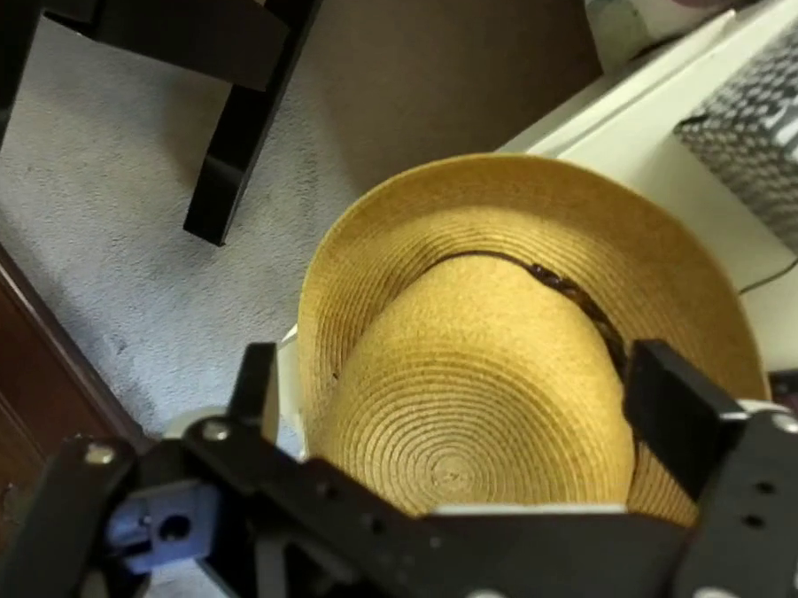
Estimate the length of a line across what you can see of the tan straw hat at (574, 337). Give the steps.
Physical span ≈ 26.4 cm
Edges: (298, 328), (755, 344)
Span in the image = √((755 − 298)² + (344 − 328)²) = 457 px
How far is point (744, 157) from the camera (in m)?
0.323
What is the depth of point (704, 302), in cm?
36.2
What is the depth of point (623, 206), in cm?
37.7
